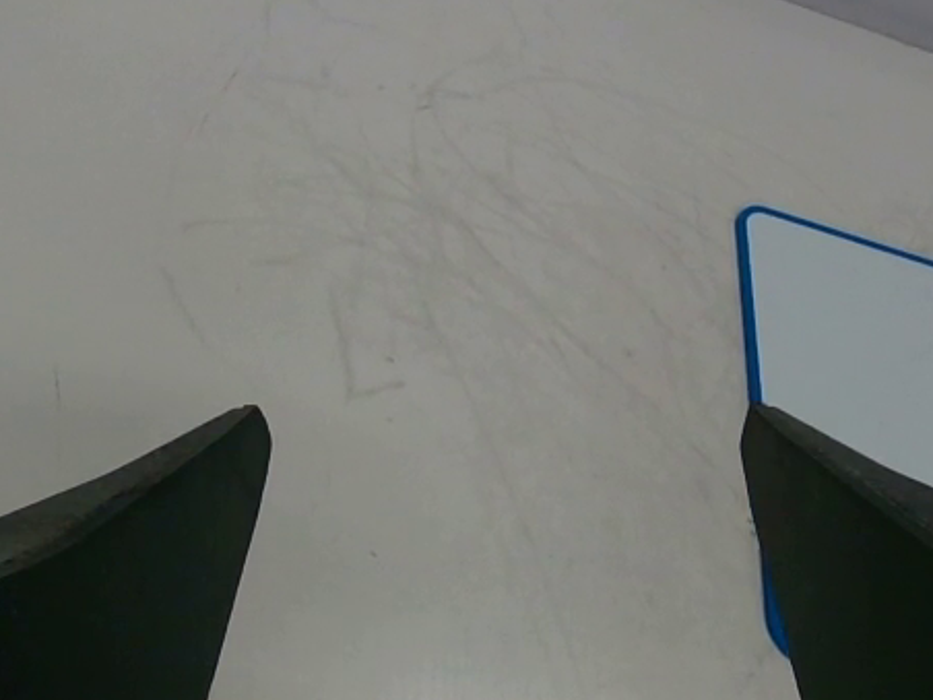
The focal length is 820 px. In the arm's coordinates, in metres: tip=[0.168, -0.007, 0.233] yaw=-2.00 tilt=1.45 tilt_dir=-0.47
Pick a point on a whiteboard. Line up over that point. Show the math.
Whiteboard: at (876, 343)
Spot straight below the gripper: (333, 665)
Offset right in the picture ~ 0.318 m
Offset up in the picture ~ 0.205 m
Picture right, in the arm's axes = (cos(yaw), sin(yaw)) = (cos(-2.00), sin(-2.00)) = (-0.416, -0.909)
Picture up, in the arm's axes = (-sin(yaw), cos(yaw)) = (0.909, -0.416)
Move = offset right * picture right + offset up * picture up = 0.318 * (-0.416, -0.909) + 0.205 * (0.909, -0.416) = (0.054, -0.374) m
Goal = tip + move = (0.168, -0.007) + (0.054, -0.374) = (0.222, -0.381) m
Length of the move = sqrt(0.054**2 + (-0.374)**2) = 0.378 m
Lined up before the move (within 0.02 m)? 0.378 >= 0.02, so no
